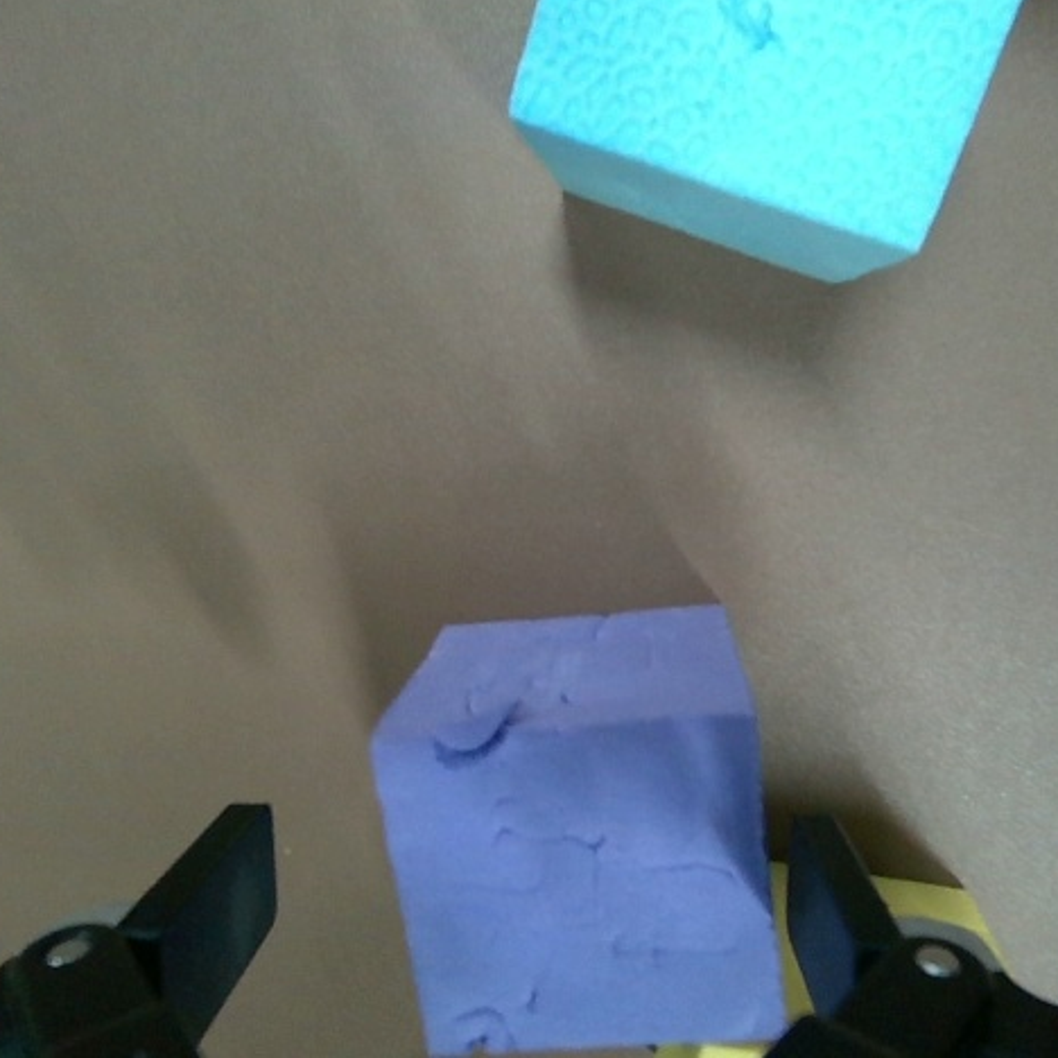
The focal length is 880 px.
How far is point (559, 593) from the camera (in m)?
0.193
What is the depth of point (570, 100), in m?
0.116
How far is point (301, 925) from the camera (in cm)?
21.5
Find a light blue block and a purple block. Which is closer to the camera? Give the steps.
Light blue block: at (776, 98), depth ≈ 11.4 cm
Purple block: at (584, 844), depth ≈ 13.7 cm
Depths: 11.4 < 13.7
Answer: light blue block
